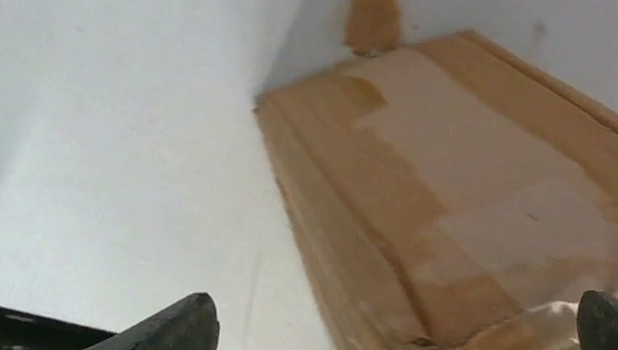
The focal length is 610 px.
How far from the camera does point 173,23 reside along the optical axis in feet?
0.986

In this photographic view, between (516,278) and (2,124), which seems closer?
(516,278)

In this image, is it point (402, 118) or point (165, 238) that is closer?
point (402, 118)

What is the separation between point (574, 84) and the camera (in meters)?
0.384

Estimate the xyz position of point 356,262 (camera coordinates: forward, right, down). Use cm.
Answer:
(19.4, 1.6, 2.8)

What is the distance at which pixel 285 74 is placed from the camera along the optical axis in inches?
12.79

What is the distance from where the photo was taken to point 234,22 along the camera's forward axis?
30.8 centimetres

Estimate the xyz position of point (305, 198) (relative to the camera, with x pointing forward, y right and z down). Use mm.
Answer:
(245, -1, 10)

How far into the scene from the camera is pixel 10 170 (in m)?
0.304

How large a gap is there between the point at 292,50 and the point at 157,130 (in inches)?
3.05

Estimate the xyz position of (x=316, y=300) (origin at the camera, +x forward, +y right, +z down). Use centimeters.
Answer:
(38.8, 0.6, 8.0)

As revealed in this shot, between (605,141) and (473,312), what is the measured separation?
0.099 m

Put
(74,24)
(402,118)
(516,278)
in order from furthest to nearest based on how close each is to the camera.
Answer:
(74,24) → (402,118) → (516,278)

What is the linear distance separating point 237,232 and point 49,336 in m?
0.112

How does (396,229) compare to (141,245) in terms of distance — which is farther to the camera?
(141,245)

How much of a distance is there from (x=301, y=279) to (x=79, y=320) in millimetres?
123

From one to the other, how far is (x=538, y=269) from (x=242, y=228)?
0.210 metres

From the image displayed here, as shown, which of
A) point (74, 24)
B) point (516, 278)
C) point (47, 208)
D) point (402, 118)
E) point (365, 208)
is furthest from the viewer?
point (47, 208)

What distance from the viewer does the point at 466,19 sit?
1.125 ft

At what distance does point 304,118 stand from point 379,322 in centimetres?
13.2

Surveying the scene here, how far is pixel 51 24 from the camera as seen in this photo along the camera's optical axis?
287mm

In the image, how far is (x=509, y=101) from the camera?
0.258 meters

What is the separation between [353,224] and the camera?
209 mm
